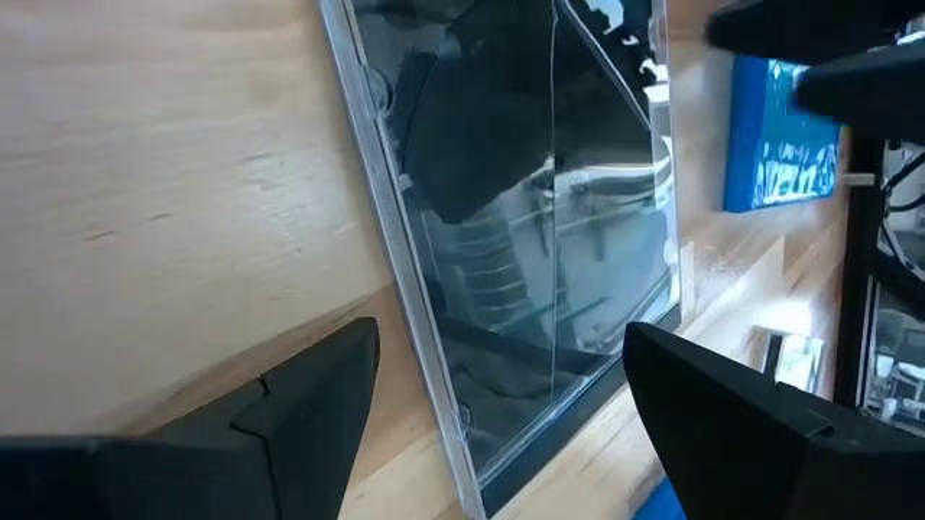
[INFO] gap fingertips the case at (x=506, y=93) (centimetres): 6.8
